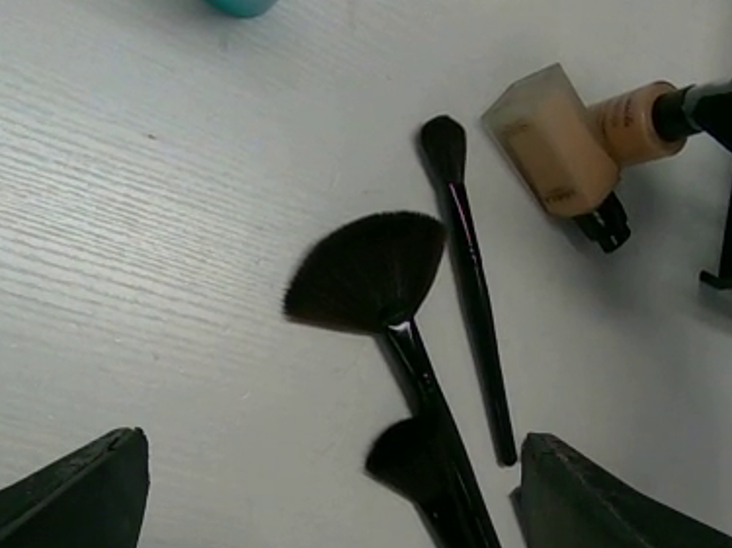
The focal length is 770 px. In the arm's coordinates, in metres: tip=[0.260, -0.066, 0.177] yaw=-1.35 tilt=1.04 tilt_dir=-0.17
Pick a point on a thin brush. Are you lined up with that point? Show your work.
Thin brush: at (444, 141)
Spot straight below the gripper: (111, 420)
Offset right in the picture: about 0.146 m
Offset up in the picture: about 0.127 m
Picture right, in the arm's axes = (cos(yaw), sin(yaw)) = (cos(-1.35), sin(-1.35)) = (0.219, -0.976)
Picture up, in the arm's axes = (-sin(yaw), cos(yaw)) = (0.976, 0.219)
Move = offset right * picture right + offset up * picture up = 0.146 * (0.219, -0.976) + 0.127 * (0.976, 0.219) = (0.156, -0.115) m
Target = tip + move = (0.260, -0.066) + (0.156, -0.115) = (0.416, -0.181) m
Distance to move = sqrt(0.156^2 + (-0.115)^2) = 0.194 m
Lined up (within 0.02 m)? 0.194 >= 0.02, so no
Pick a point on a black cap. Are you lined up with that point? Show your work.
Black cap: at (604, 227)
Spot straight below the gripper: (111, 420)
Offset right in the picture: about 0.241 m
Offset up in the picture: about 0.096 m
Picture right, in the arm's axes = (cos(yaw), sin(yaw)) = (cos(-1.35), sin(-1.35)) = (0.219, -0.976)
Picture up, in the arm's axes = (-sin(yaw), cos(yaw)) = (0.976, 0.219)
Move = offset right * picture right + offset up * picture up = 0.241 * (0.219, -0.976) + 0.096 * (0.976, 0.219) = (0.146, -0.214) m
Target = tip + move = (0.260, -0.066) + (0.146, -0.214) = (0.406, -0.280) m
Distance to move = sqrt(0.146^2 + (-0.214)^2) = 0.259 m
Lined up (within 0.02 m)? 0.259 >= 0.02, so no
